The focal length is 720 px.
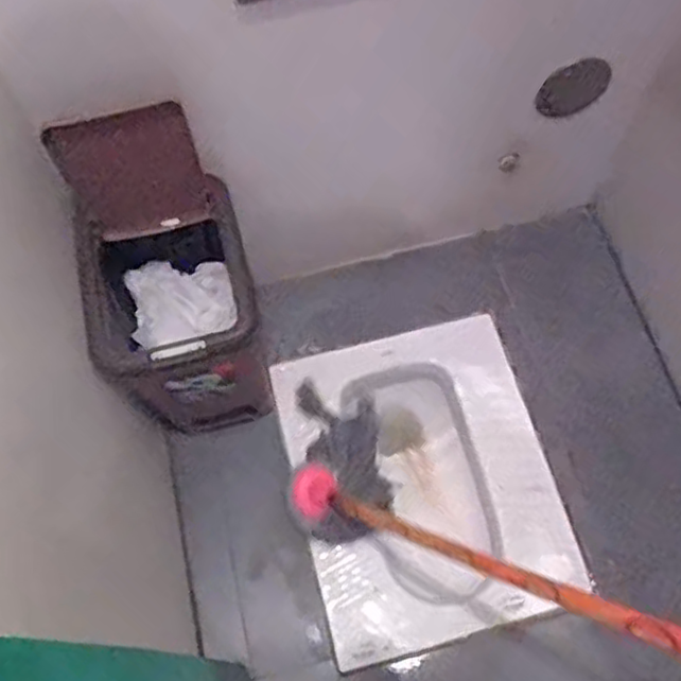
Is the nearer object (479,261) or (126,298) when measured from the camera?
(126,298)

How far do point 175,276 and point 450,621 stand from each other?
67.5 centimetres

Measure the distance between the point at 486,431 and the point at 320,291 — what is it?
394mm

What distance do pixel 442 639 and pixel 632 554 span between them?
32.5 cm

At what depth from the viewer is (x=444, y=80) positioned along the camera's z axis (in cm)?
115.5

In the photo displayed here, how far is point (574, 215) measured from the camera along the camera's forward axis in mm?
1216

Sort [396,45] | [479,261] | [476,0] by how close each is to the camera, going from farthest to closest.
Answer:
[479,261]
[396,45]
[476,0]

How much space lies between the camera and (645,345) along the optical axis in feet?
4.016

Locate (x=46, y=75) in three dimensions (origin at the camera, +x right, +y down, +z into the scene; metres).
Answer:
(-0.499, -0.449, 1.224)

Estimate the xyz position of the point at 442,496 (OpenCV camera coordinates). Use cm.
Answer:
(17.6, 26.9, 123.9)

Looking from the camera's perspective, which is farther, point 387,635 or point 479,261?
point 479,261

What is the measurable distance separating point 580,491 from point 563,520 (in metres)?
0.056

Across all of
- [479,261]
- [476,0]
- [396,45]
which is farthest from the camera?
[479,261]

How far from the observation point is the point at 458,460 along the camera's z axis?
1257 mm

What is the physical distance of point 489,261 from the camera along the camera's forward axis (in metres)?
1.280

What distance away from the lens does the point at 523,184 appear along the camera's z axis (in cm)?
122.3

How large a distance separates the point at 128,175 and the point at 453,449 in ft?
2.357

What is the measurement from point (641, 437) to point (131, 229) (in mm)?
875

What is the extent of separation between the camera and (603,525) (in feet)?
3.763

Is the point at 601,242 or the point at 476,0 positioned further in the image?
the point at 601,242

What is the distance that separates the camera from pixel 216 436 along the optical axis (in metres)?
1.144

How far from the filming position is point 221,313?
3.740ft

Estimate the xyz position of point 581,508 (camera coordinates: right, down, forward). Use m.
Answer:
(0.387, 0.270, 1.157)
